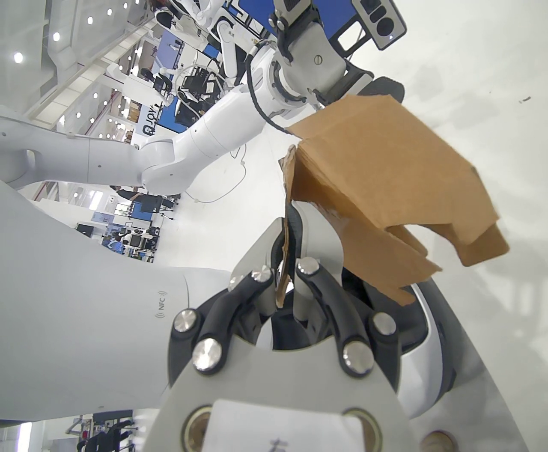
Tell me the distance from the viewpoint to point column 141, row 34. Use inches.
193.2 in
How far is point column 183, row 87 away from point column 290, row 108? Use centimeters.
403.3 cm
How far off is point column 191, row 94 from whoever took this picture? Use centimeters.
339.7 cm
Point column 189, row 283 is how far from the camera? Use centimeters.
33.2 cm
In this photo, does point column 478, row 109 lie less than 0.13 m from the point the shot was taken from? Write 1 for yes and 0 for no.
0
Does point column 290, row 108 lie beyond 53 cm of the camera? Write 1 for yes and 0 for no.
0
